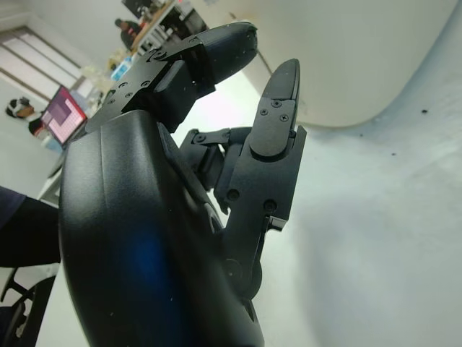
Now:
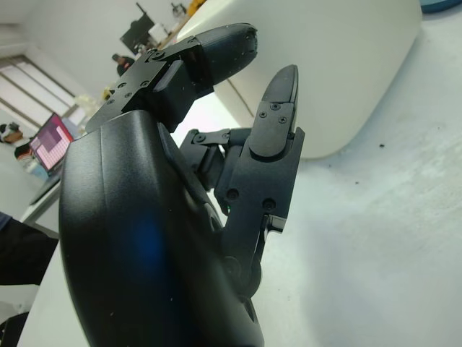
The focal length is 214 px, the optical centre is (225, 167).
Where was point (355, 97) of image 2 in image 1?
[397, 54]
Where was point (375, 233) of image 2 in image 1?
[412, 209]
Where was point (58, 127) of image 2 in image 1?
[67, 100]
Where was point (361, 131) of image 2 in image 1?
[399, 95]
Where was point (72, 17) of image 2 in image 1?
out of view
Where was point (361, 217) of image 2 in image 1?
[397, 192]
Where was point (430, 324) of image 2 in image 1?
out of view
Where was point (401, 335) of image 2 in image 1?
[437, 317]
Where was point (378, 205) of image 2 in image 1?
[418, 179]
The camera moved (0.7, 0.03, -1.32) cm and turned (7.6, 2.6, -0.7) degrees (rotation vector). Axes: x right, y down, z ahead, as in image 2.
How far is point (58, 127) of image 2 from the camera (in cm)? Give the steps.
Same point in image 1: (67, 100)
Lens distortion: small
With the camera's turn undone = (67, 100) rotated by (-7.6, -2.6, 0.7) degrees = (58, 126)
Parallax in y = 126 − 127 = -1 px, too small to triangulate
Estimated depth ≈ 134.8 cm
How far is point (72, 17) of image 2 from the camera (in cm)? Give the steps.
Same point in image 1: out of view, so can't triangulate
Estimated depth ≈ 294.8 cm
